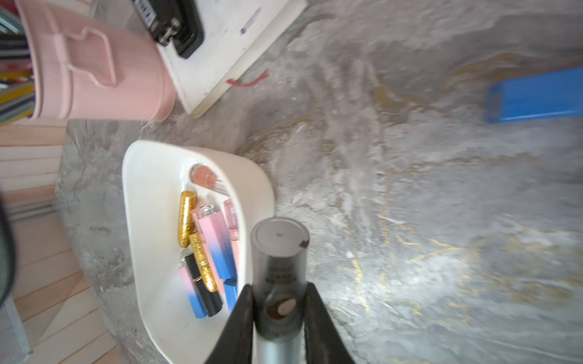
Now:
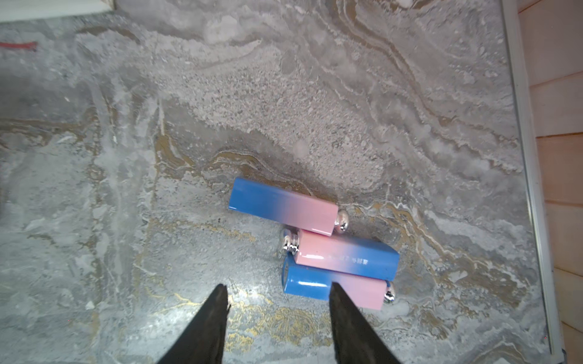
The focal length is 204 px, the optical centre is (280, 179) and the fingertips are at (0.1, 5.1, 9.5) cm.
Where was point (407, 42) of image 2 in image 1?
out of view
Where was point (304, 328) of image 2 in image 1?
out of view
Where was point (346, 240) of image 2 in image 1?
out of view
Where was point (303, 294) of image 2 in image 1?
out of view
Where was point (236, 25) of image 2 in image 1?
out of view
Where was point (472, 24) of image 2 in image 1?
out of view
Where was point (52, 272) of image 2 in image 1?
[316, 231]
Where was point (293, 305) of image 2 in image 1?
out of view
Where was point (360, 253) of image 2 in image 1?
out of view
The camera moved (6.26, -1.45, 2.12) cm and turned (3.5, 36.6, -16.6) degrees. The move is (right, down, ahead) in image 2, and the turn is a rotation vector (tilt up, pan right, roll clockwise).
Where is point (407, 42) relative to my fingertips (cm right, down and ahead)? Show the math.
Match in image 1: out of view, so can't triangulate
Estimated depth ≈ 14.9 cm
Right of the camera ≈ 9.4 cm
Down from the camera ≈ -9.4 cm
From the fingertips = (right, down, depth) − fingertips = (9.4, -9.4, 14.9) − (0.1, 5.1, 9.5) = (9.3, -14.5, 5.4) cm
Is that point where the fingertips would close? no
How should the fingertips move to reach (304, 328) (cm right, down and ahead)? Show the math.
Match in image 1: out of view, so can't triangulate
Estimated depth ≈ 15.8 cm
Right of the camera ≈ 1.9 cm
Down from the camera ≈ 10.8 cm
From the fingertips = (right, down, depth) − fingertips = (1.9, 10.8, 15.8) − (0.1, 5.1, 9.5) = (1.8, 5.7, 6.3) cm
Is that point where the fingertips would close? no
